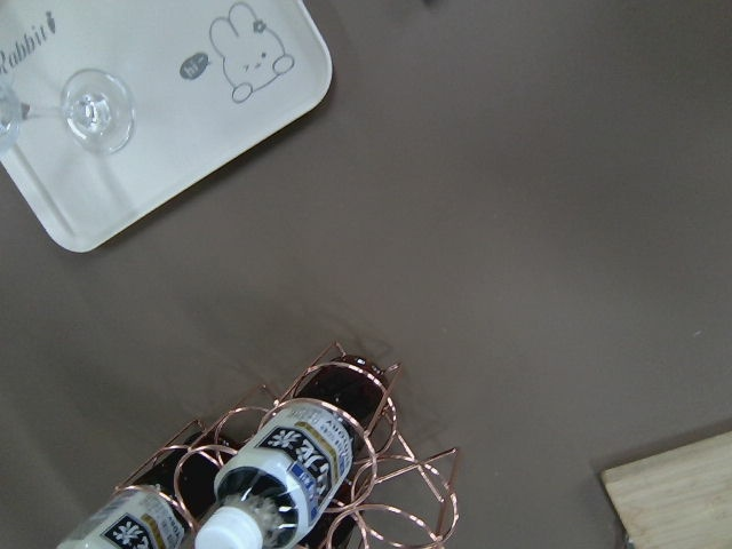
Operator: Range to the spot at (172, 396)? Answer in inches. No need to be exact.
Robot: 20 in.
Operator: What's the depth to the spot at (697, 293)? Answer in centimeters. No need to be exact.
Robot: 40 cm.
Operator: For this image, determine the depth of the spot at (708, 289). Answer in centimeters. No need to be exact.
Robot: 40 cm.
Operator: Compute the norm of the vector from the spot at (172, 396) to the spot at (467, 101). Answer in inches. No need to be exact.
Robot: 15 in.
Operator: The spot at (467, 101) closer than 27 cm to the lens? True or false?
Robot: False.
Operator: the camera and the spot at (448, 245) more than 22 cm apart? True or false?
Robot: True.
